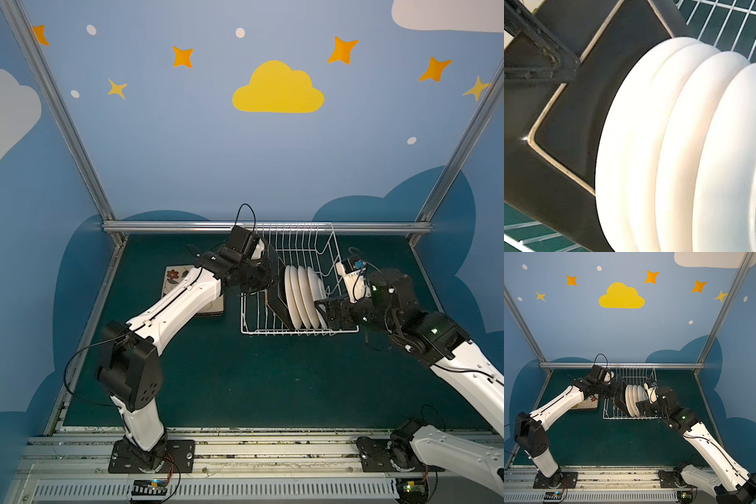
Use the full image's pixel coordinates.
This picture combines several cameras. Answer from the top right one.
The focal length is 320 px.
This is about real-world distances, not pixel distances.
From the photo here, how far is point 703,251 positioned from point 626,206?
60 millimetres

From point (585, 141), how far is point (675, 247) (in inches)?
3.69

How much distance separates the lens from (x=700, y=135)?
21.8 centimetres

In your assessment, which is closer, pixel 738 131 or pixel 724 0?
pixel 738 131

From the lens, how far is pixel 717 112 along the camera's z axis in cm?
22.0

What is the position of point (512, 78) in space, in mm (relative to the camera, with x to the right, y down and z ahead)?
(-65, -25, 186)

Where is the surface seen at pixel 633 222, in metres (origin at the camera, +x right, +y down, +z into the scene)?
(0.003, 0.064, 0.231)

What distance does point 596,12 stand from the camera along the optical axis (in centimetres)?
23.5

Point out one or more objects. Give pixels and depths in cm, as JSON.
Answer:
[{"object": "black-backed square plate", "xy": [509, 151], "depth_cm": 20.2}]

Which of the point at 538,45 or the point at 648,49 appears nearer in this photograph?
the point at 538,45

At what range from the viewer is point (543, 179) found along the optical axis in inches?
8.58

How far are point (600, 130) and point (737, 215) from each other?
0.113m

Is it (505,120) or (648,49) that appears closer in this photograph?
(505,120)

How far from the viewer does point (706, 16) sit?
49.4 centimetres

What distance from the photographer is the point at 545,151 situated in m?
0.214

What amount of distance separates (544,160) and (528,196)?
25 millimetres

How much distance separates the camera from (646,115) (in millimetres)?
230

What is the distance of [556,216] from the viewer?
232 millimetres
